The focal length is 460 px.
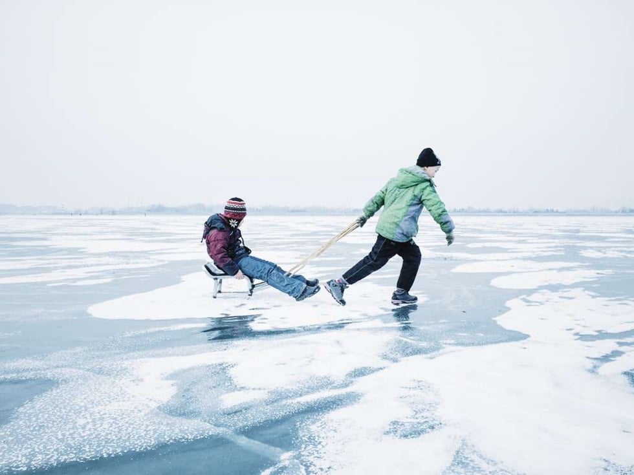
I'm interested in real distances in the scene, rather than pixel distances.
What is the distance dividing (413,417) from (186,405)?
3.95 ft

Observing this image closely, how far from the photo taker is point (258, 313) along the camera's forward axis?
15.8 feet

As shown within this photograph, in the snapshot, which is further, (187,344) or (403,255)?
(403,255)

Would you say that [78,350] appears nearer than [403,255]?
Yes

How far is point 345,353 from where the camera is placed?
344 cm

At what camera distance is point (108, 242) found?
15.1 m

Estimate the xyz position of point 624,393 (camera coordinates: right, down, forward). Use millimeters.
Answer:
(1751, 891, 2637)

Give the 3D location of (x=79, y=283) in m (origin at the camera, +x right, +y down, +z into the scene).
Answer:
(-3.47, 0.67, 6.77)

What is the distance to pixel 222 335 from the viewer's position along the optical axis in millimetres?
3955

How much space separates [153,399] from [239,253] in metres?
2.84

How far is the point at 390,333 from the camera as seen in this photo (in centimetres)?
399

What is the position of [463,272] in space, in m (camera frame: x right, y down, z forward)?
(2.49, 0.59, 7.88)

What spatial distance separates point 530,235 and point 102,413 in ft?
64.9

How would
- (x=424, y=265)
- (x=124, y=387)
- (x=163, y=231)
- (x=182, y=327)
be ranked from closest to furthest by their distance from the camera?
1. (x=124, y=387)
2. (x=182, y=327)
3. (x=424, y=265)
4. (x=163, y=231)

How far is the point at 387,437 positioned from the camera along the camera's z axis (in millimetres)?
2131

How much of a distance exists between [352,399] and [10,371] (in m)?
2.27

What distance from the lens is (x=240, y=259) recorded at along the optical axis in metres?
5.28

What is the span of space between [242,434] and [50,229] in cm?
2666

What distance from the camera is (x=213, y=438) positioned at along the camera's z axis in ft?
6.98

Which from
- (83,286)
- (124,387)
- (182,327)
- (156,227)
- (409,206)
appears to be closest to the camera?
(124,387)

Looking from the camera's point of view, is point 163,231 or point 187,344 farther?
point 163,231

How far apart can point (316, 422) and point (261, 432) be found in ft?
0.90

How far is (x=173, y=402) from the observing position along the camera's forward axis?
8.39 ft
